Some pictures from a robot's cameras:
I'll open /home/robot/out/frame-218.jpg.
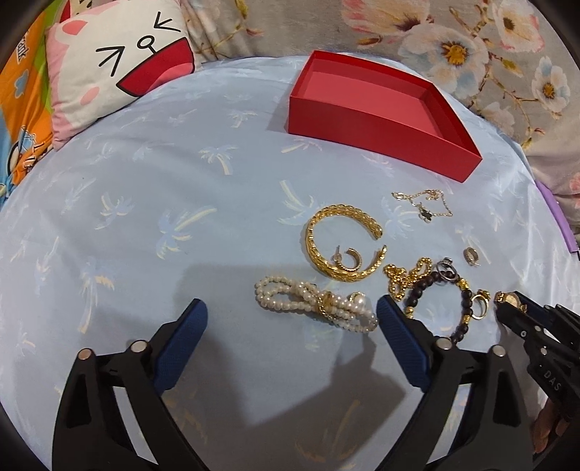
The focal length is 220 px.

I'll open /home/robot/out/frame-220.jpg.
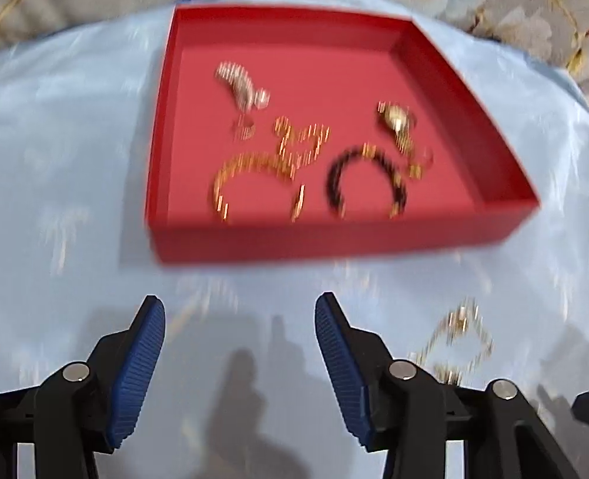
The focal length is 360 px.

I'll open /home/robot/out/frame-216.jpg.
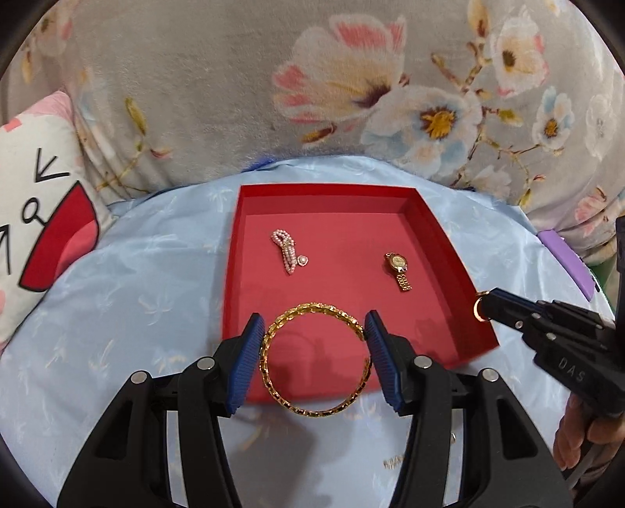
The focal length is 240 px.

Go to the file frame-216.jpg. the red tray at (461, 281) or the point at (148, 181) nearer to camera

red tray at (461, 281)

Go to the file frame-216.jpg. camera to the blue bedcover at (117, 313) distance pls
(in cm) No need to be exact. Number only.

20

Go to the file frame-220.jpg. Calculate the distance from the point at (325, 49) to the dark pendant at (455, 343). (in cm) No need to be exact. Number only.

30

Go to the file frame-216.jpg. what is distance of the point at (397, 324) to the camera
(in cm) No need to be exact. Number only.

23

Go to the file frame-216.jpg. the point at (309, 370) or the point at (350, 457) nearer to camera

point at (350, 457)

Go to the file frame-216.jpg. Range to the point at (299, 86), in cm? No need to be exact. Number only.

27

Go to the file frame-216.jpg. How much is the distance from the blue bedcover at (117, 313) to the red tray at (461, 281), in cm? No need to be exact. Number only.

39

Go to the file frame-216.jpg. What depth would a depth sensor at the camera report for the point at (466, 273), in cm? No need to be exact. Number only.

22

